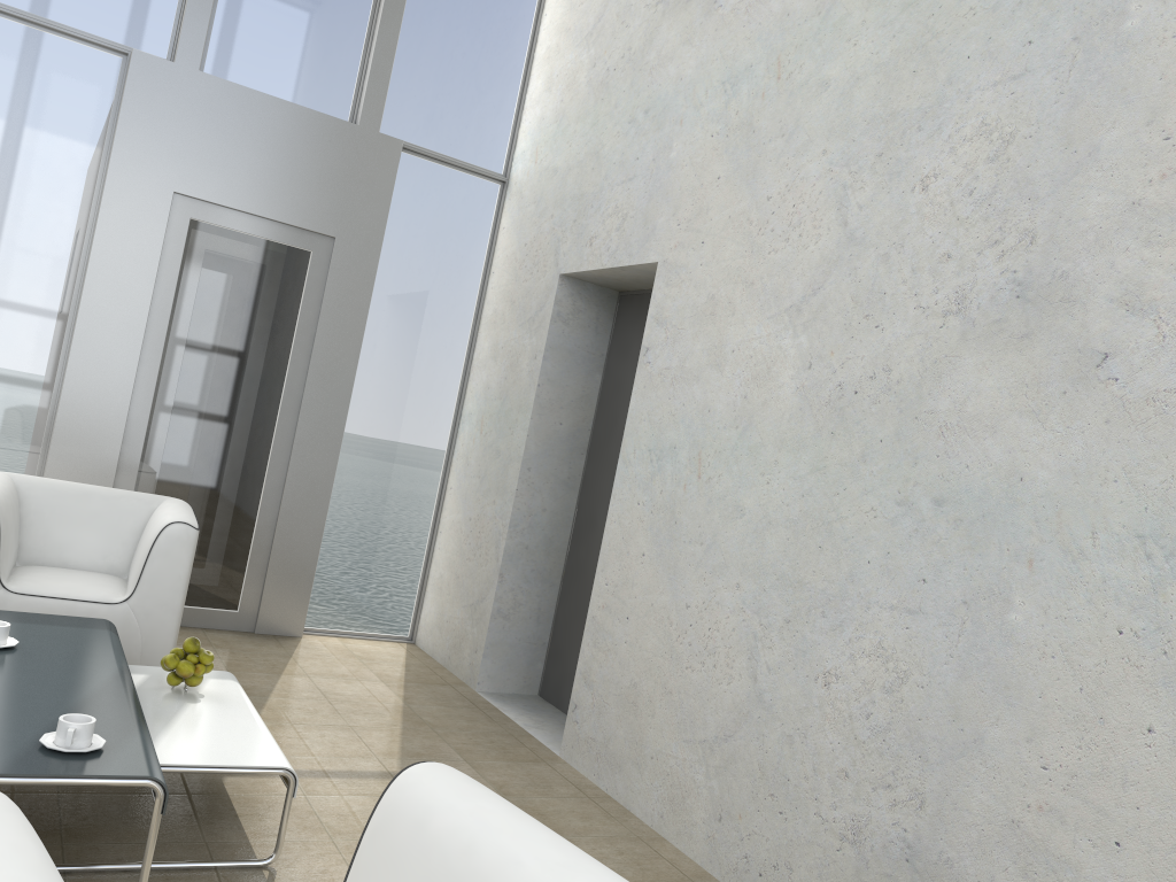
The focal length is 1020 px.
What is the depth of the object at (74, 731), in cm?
226.4
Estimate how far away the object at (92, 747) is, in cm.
227.1
